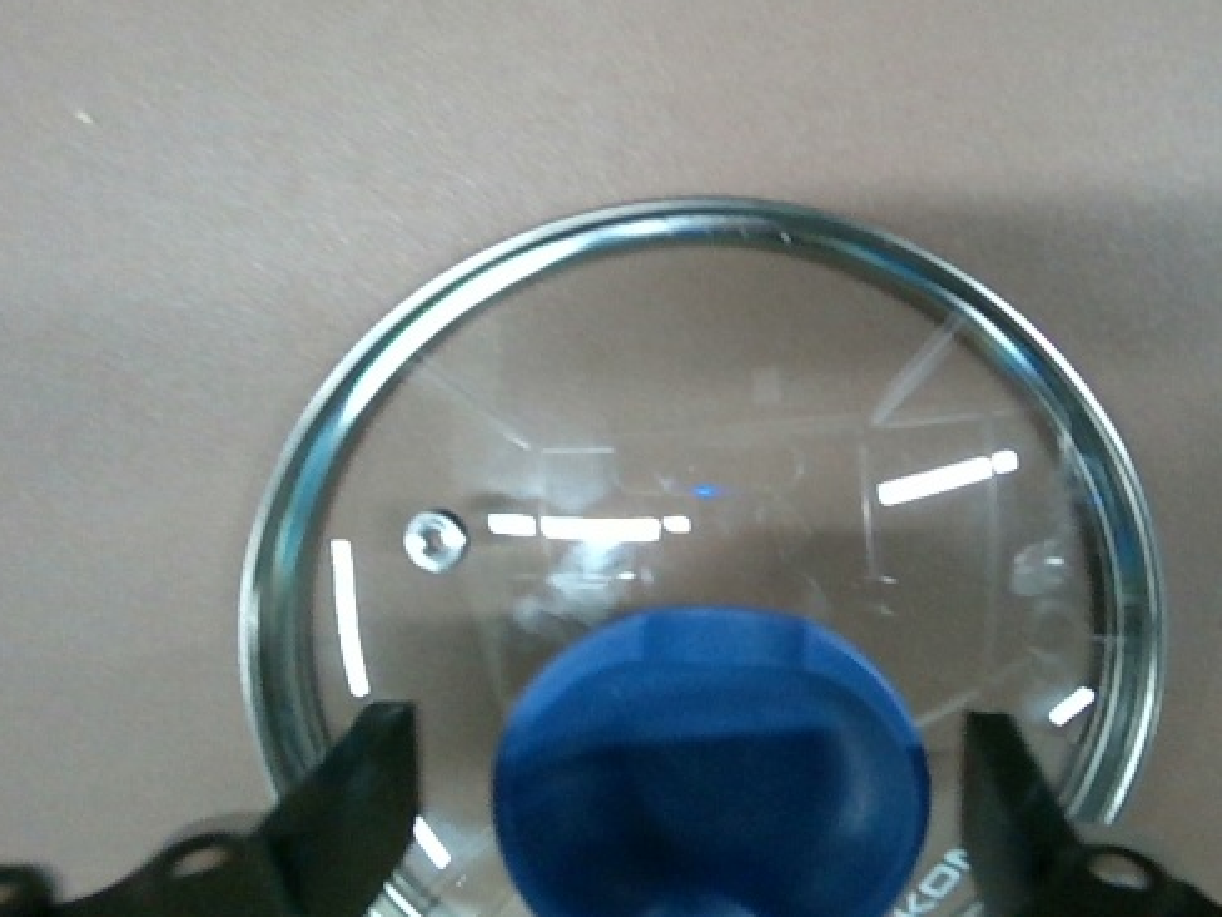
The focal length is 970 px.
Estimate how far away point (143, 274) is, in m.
0.17
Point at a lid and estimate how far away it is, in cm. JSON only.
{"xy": [674, 404], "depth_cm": 18.2}
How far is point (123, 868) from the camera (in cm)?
19.2
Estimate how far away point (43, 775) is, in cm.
18.8
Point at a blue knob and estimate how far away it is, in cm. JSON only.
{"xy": [712, 770], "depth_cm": 13.1}
